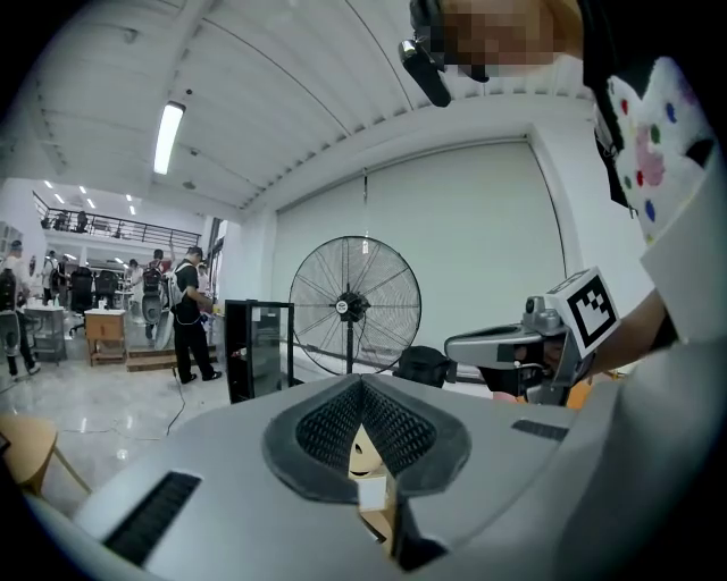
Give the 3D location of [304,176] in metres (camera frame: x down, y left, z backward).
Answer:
(-1.466, 0.722, -1.903)

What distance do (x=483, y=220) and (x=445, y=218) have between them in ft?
1.021

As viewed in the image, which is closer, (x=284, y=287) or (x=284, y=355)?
(x=284, y=355)

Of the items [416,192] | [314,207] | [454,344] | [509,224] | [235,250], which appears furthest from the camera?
[235,250]

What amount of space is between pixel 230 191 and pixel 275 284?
1828 mm

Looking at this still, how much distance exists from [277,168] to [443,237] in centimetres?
230.5

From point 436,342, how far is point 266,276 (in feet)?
8.130

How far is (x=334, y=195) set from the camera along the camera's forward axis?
1964 millimetres

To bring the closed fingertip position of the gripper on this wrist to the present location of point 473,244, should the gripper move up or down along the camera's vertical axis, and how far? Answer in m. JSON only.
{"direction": "up", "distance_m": 0.423}

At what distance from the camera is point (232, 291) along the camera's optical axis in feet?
9.592

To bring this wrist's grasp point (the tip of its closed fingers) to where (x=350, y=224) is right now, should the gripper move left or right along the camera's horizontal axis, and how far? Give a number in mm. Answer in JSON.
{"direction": "left", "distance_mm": 130}

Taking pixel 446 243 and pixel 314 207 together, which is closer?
pixel 446 243

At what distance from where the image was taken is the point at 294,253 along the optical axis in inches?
89.19

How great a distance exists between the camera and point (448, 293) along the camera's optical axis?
1.299 m

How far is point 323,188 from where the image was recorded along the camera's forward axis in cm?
205.2

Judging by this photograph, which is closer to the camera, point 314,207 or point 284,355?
point 284,355

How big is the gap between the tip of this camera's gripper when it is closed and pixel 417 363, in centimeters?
128.1

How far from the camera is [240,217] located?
2.892 meters

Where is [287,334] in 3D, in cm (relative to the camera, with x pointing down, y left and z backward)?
(35.8, 60.3, -132.4)

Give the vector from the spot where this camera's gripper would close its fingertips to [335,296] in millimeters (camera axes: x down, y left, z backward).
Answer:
(-20, 152, -839)

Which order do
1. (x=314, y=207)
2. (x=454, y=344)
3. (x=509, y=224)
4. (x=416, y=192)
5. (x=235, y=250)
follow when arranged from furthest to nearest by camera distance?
(x=235, y=250), (x=314, y=207), (x=416, y=192), (x=509, y=224), (x=454, y=344)

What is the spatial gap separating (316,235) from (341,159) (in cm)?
94.6

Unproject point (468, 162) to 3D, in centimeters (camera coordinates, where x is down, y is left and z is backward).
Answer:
(-117.2, -97.7, -120.3)

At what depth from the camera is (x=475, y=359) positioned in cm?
15.9

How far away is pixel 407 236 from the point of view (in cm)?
149.0

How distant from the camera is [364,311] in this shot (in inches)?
37.12

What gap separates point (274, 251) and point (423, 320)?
2408 millimetres
